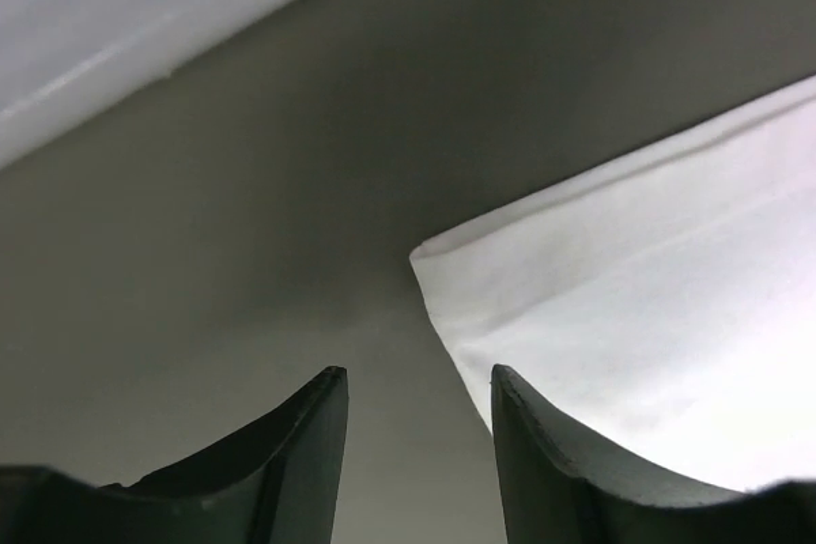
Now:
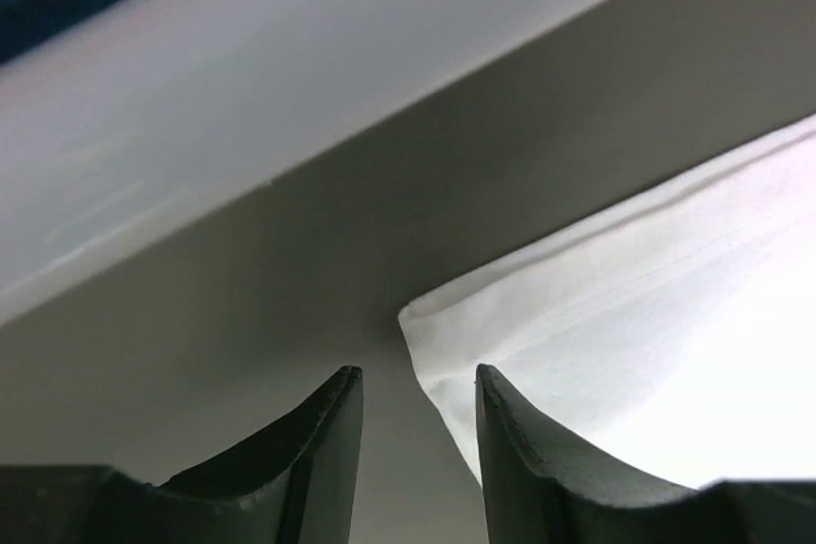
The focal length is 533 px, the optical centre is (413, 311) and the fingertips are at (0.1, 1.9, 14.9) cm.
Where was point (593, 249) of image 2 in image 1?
[619, 194]
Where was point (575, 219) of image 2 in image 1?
[602, 160]
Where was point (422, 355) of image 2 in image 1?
[436, 299]
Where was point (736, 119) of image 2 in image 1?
[790, 52]
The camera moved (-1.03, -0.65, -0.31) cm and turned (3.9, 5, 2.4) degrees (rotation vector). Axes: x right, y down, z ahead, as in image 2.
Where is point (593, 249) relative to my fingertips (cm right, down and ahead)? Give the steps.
In image 1: (619, 194)
Lens distortion: small
With the camera's turn undone = (619, 194) rotated by (-3.9, -5, -2.4) degrees = (561, 227)
Shift in x = 561 − 593 = -32 px
Pixels from centre = 561 − 413 = 148 px
Depth = (focal length × move right − pixels from centre × move ahead) ÷ shift = (533 × (-1.03) − 148 × (-0.31)) ÷ (-32) = (-548.99 − (-45.88)) ÷ (-32) = -503.11 ÷ (-32) = 15.7 cm
Right of the camera = (x − centre x) × depth ÷ focal length = (593 − 413) × 15.7 ÷ 533 = 5.3 cm
Down from the camera = (y − centre y) × depth ÷ focal length = (249 − 311) × 15.7 ÷ 533 = -1.8 cm
From the fingertips = (right, down, depth) − fingertips = (5.3, -1.8, 15.7) − (0.1, 1.9, 14.9) = (5.2, -3.7, 0.8) cm
Between the fingers? no
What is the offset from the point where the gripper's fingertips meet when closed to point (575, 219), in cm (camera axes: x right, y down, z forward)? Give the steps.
In image 1: (602, 160)
Lens distortion: small
With the camera's turn undone = (602, 160) rotated by (-3.9, -5, -2.4) degrees = (543, 195)
Shift in x = 543 − 575 = -32 px
Pixels from centre = 543 − 413 = 130 px
Depth = (focal length × move right − pixels from centre × move ahead) ÷ shift = (533 × (-1.03) − 130 × (-0.31)) ÷ (-32) = (-548.99 − (-40.3)) ÷ (-32) = -508.69 ÷ (-32) = 15.9 cm
Right of the camera = (x − centre x) × depth ÷ focal length = (575 − 413) × 15.9 ÷ 533 = 4.8 cm
Down from the camera = (y − centre y) × depth ÷ focal length = (219 − 311) × 15.9 ÷ 533 = -2.7 cm
From the fingertips = (right, down, depth) − fingertips = (4.8, -2.7, 15.9) − (0.1, 1.9, 14.9) = (4.7, -4.6, 1.0) cm
Between the fingers? no
